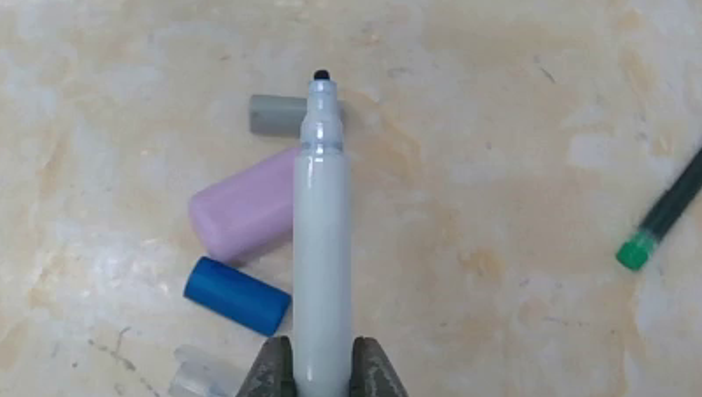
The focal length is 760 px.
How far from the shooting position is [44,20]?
0.259m

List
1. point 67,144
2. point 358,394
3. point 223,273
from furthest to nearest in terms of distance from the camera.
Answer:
1. point 67,144
2. point 223,273
3. point 358,394

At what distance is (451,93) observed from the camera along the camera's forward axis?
264 mm

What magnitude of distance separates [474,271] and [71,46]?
6.07 inches

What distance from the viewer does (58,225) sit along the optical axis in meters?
0.244

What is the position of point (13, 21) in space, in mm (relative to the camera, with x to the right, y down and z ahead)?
(-113, -59, 258)

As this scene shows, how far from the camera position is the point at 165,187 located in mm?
249

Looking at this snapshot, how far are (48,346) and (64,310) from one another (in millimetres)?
12

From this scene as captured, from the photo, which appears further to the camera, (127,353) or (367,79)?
(367,79)

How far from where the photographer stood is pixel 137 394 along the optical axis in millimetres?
235

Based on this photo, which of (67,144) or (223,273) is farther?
(67,144)

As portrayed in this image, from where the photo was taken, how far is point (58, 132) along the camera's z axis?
9.87 inches

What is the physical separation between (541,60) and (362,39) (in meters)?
0.063

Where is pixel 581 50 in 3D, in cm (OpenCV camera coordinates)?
(8.1, -5.2, 27.1)

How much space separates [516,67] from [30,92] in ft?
0.540

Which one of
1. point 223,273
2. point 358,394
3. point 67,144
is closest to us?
point 358,394

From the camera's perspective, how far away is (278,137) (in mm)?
255

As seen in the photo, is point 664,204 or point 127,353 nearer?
point 127,353

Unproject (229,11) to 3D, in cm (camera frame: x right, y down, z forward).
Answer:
(-4.2, -6.3, 26.4)

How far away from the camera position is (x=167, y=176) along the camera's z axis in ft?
0.821

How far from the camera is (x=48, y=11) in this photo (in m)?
0.259

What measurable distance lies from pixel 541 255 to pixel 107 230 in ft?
0.469

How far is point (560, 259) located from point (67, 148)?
0.549 feet
